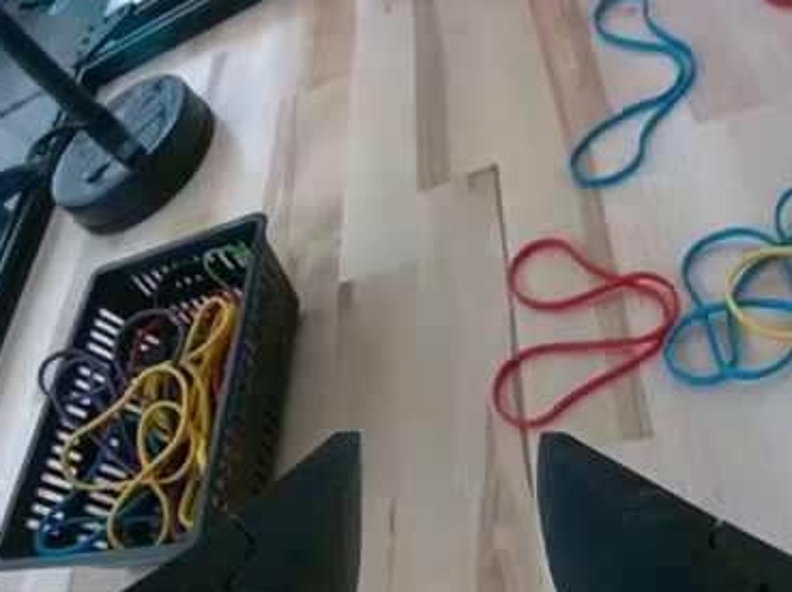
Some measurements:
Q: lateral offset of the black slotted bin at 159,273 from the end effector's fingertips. 4.9 in to the left, approximately.
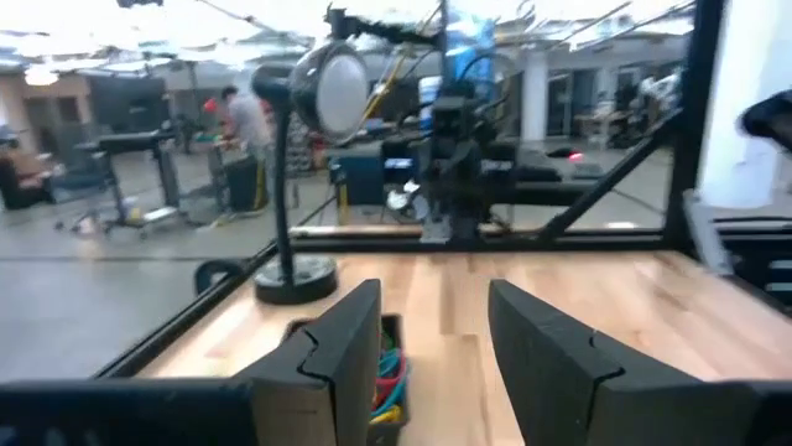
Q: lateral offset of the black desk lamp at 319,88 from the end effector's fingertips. 4.2 in to the left, approximately.
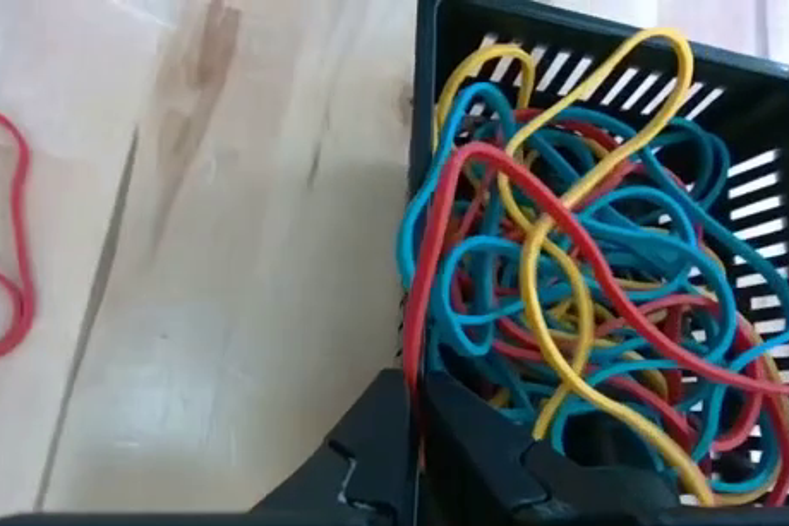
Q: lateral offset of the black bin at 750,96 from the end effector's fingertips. 3.6 in to the right, approximately.
